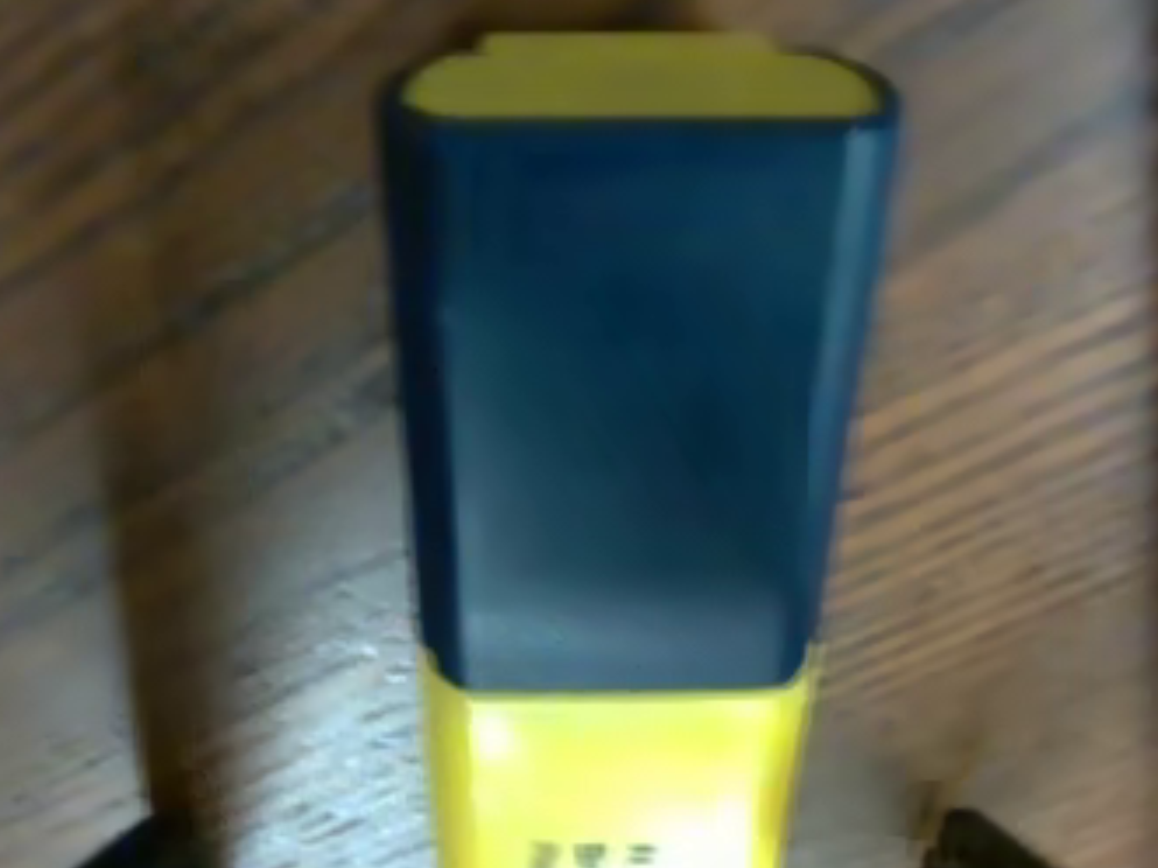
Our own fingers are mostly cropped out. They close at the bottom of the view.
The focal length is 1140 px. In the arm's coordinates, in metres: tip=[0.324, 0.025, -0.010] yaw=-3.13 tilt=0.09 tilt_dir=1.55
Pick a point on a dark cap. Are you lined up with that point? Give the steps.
Dark cap: pixel (631, 425)
Spot straight below the gripper: (561, 863)
Error right in the image: about 0.004 m
Error up in the image: about 0.050 m
Image right, in the arm's axes = (cos(yaw), sin(yaw)) = (cos(-3.13), sin(-3.13)) = (-1.000, -0.012)
Image up, in the arm's axes = (-sin(yaw), cos(yaw)) = (0.012, -1.000)
Move = error right * image right + error up * image up = 0.004 * (-1.000, -0.012) + 0.050 * (0.012, -1.000) = (-0.003, -0.050) m
Target = tip + move = (0.324, 0.025) + (-0.003, -0.050) = (0.321, -0.025) m
Distance to move = sqrt((-0.003)^2 + (-0.050)^2) = 0.050 m
Lined up (within 0.02 m)? 0.050 >= 0.02, so no
